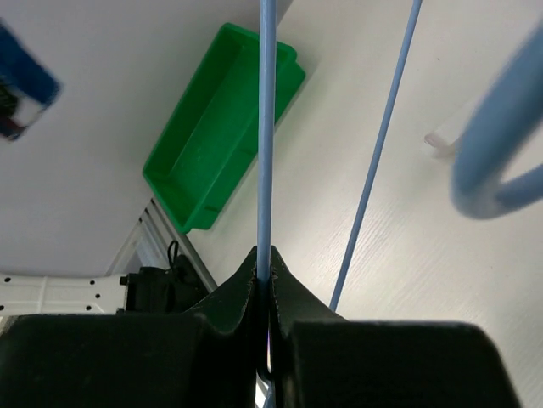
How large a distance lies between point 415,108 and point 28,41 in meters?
0.597

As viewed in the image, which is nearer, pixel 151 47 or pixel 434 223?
pixel 434 223

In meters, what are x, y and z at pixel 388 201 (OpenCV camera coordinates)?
(0.151, -0.008, 0.429)

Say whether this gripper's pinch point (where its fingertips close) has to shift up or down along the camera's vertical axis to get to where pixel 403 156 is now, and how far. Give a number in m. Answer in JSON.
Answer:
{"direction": "up", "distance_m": 0.085}

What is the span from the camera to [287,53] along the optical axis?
0.531 meters

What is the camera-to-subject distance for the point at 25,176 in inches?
24.60

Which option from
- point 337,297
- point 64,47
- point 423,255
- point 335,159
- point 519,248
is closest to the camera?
point 519,248

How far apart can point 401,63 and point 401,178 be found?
165 mm

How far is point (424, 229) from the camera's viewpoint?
1.287 ft

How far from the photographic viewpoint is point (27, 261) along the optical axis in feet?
2.352

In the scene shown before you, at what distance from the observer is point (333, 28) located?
561 millimetres

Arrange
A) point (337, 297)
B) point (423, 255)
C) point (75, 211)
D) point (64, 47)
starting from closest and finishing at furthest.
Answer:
point (423, 255) → point (337, 297) → point (64, 47) → point (75, 211)

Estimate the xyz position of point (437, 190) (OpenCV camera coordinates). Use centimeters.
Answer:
(19.7, -1.9, 39.3)

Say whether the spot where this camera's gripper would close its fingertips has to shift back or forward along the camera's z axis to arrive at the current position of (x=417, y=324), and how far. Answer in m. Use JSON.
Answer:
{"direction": "back", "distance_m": 0.115}

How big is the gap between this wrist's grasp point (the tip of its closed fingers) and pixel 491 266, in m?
0.304

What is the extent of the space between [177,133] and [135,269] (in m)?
0.332

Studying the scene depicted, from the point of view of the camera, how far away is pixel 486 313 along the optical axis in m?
0.334

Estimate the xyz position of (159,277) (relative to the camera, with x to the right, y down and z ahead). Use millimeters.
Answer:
(-182, 114, 537)

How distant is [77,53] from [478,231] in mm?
662

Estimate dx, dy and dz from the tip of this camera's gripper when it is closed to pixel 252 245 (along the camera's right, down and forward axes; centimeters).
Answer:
(-2.8, 4.5, 41.4)

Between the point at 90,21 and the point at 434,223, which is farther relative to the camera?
the point at 90,21

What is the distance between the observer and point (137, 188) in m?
0.773

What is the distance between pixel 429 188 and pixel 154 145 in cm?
57.5

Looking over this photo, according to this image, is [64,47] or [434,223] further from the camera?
[64,47]

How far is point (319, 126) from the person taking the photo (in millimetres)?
531

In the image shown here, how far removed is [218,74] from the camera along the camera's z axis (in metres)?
0.712

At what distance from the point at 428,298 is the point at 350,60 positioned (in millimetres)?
369
